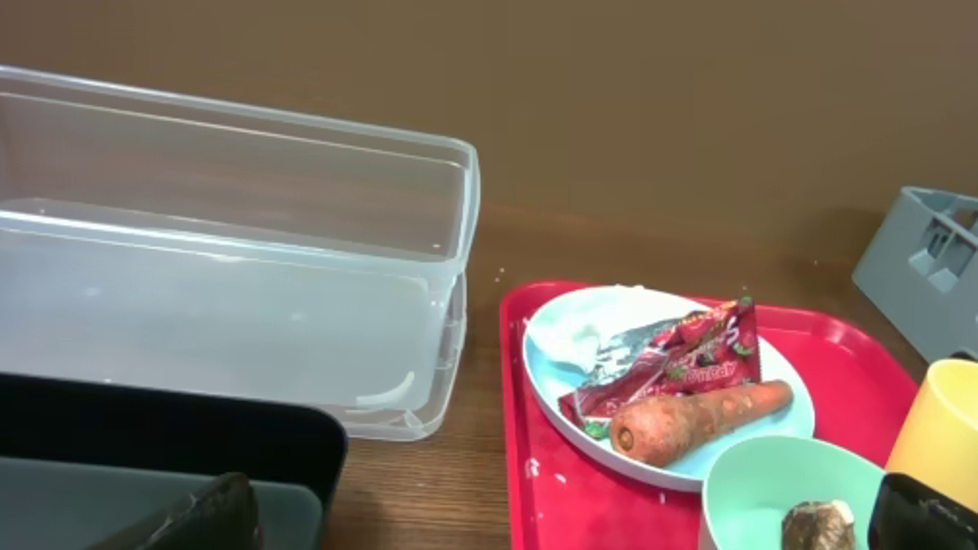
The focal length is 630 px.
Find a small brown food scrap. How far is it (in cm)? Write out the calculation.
Location: (817, 523)
Endpoints: (782, 543), (853, 539)
Apparent size = sqrt((853 - 782)^2 + (543 - 539)^2) = 71 px
True size ≈ 3.2 cm
Depth = focal length * true size / apparent size = 630 * 3.2 / 71 = 28.4 cm
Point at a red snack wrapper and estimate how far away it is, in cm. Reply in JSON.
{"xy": [700, 352], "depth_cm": 37.5}
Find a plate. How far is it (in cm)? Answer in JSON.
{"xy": [644, 304], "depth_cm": 44.8}
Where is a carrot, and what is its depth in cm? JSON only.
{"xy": [662, 426], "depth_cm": 31.8}
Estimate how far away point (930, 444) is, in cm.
31.2
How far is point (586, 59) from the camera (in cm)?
56.0
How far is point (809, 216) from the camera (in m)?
0.661
